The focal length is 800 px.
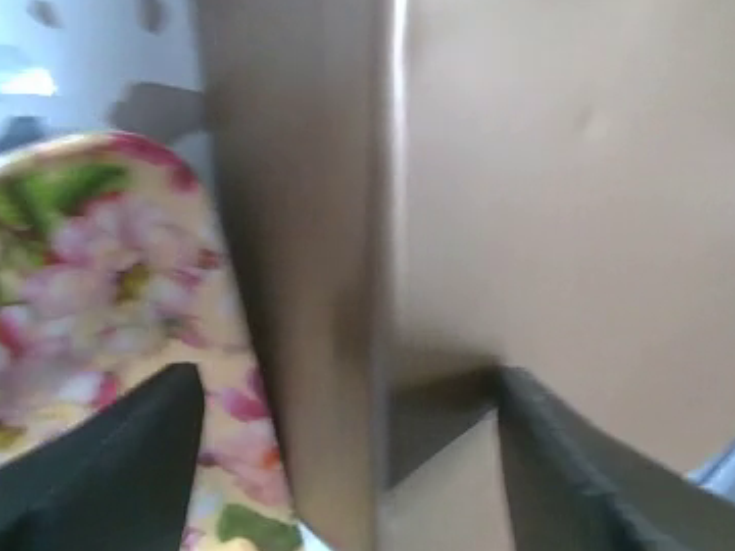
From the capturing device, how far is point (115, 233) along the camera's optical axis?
0.155 metres

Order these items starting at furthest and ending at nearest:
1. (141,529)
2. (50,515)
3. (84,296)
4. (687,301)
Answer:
(687,301) → (84,296) → (141,529) → (50,515)

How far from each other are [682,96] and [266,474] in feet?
0.432

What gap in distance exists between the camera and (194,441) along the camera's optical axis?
0.141 m

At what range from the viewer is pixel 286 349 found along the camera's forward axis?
0.524 feet

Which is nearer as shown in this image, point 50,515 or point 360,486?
point 50,515

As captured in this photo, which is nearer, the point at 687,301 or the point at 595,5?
the point at 595,5

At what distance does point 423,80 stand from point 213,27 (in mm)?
55

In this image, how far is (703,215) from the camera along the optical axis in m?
0.168

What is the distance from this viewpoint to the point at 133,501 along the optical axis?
0.349 feet

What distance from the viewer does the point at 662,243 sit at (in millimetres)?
163

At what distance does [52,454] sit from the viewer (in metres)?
0.099

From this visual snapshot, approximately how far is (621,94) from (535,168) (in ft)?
0.070

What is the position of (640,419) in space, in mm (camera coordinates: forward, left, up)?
(194, -67, -35)

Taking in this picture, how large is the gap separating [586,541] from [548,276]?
0.065 m

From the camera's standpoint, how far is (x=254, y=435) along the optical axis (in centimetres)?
19.1

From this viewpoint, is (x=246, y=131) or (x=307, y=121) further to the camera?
(x=246, y=131)

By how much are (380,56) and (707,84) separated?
0.253 ft

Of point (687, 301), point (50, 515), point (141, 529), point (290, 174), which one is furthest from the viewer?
point (687, 301)

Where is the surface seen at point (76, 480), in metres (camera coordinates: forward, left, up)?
(0.091, 0.033, -0.023)

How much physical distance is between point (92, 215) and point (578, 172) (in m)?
0.090

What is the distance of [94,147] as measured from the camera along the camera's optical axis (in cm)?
13.8

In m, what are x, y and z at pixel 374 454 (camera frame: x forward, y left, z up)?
(0.140, -0.001, -0.031)
